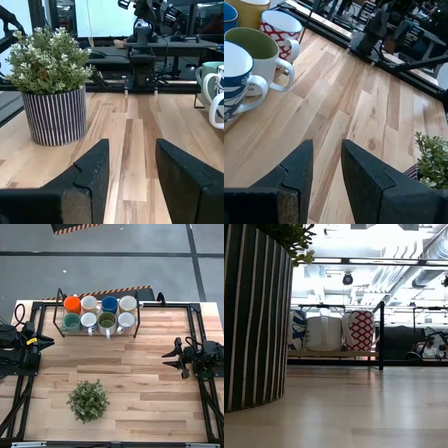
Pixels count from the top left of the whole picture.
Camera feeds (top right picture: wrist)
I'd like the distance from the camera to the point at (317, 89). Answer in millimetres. 547 mm
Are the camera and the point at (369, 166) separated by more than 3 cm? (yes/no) yes
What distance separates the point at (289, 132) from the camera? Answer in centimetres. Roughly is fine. 41 cm
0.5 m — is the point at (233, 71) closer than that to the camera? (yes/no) yes
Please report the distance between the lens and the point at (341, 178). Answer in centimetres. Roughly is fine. 39 cm
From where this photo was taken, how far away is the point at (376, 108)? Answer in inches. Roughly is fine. 24 in
